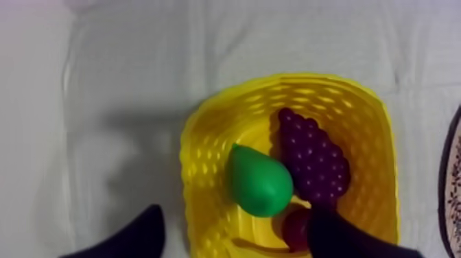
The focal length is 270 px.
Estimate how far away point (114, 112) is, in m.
0.38
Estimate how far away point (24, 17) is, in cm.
28.4
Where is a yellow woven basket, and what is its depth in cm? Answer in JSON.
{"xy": [206, 137], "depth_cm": 26.6}
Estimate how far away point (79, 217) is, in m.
0.38
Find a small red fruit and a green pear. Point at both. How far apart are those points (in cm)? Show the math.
Small red fruit: at (296, 230), depth ≈ 29.1 cm
Green pear: at (259, 182), depth ≈ 27.2 cm
Gap across the image ≈ 8.0 cm
Depth gap = 29.1 - 27.2 = 1.9 cm
Straight-line distance = √(gap across the image² + depth gap²) = √(8.0² + 1.9²) = 8.2 cm
